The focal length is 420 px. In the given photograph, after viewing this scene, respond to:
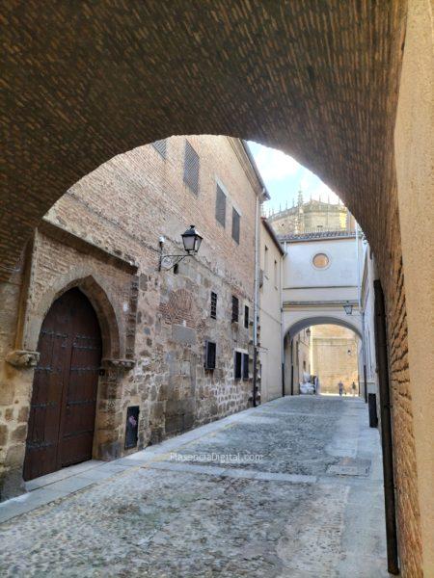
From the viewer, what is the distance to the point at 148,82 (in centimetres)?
334

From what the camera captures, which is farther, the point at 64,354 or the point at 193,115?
the point at 64,354

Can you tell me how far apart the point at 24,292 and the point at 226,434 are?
215 inches

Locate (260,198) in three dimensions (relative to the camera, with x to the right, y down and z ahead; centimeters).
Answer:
(172, -353, 1650)

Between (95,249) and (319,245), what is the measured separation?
1759cm

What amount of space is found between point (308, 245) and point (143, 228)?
15981 mm

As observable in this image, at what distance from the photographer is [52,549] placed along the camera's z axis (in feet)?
10.6

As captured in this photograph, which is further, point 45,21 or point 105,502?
point 105,502

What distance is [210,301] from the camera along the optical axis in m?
10.7

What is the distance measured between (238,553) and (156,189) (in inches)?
243

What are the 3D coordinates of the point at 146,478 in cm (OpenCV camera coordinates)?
(-89, 238, 529)

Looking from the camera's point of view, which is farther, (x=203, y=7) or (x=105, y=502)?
(x=105, y=502)

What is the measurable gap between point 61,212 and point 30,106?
1.93m

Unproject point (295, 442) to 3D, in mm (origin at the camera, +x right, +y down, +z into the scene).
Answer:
(1474, 2885, 7914)

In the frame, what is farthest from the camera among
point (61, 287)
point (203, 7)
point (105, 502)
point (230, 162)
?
point (230, 162)

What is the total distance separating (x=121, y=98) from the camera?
139 inches

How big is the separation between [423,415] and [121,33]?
2.98m

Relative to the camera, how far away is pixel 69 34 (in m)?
2.93

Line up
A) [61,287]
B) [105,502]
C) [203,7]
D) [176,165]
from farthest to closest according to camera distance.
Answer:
[176,165] → [61,287] → [105,502] → [203,7]

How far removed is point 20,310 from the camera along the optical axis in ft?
15.1

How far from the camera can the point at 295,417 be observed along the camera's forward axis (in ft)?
39.2

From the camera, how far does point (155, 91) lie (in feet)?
11.3

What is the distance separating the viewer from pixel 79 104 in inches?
140
